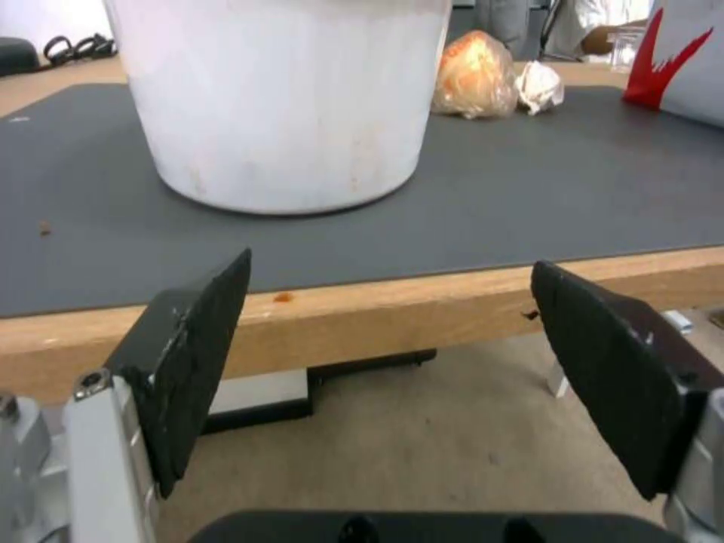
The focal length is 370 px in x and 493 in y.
> Farther one, pixel (642, 326) or pixel (277, 75)?
pixel (277, 75)
> Can you measure pixel (551, 424) to pixel (277, 75)?
1218 millimetres
> Would pixel (112, 274) be farther from the viewpoint than pixel (551, 424)?
no
> Which is the closer of the two, pixel (458, 409) or pixel (54, 473)?
pixel (54, 473)
